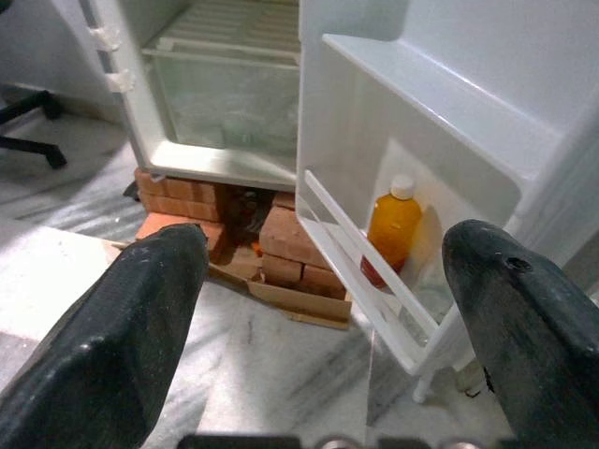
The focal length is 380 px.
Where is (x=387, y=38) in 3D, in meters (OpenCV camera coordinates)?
(0.094, -0.205, 0.418)

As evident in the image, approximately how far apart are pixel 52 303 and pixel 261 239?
520 mm

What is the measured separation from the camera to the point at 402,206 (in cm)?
48.0

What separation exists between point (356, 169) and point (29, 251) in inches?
34.84

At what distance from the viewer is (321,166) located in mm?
583

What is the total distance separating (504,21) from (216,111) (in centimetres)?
62.1

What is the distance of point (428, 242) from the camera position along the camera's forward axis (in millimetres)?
477

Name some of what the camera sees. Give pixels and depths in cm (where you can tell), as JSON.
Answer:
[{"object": "orange bottle", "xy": [391, 230], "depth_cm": 49.9}, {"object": "rack rail", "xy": [357, 247]}]

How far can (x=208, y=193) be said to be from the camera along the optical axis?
0.889 m

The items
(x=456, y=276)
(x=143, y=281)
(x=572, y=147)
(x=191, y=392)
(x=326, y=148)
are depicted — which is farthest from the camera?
(x=191, y=392)

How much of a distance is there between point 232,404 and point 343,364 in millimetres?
238

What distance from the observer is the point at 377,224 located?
20.20 inches

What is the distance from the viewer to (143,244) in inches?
3.14

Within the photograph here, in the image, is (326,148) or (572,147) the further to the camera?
(326,148)

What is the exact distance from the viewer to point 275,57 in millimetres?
696

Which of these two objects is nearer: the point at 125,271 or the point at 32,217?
the point at 125,271

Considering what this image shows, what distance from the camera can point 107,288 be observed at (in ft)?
0.212

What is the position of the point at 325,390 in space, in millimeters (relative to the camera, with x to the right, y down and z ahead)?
(46, 336, 770)
